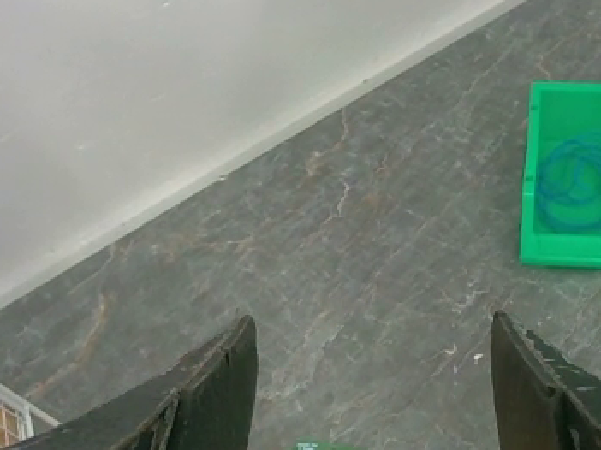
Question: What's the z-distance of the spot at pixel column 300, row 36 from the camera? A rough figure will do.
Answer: 76 centimeters

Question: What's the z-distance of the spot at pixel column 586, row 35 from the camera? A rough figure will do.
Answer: 78 centimeters

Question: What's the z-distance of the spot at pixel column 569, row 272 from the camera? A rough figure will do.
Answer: 60 centimeters

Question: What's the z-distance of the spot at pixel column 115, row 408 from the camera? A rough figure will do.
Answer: 10 centimeters

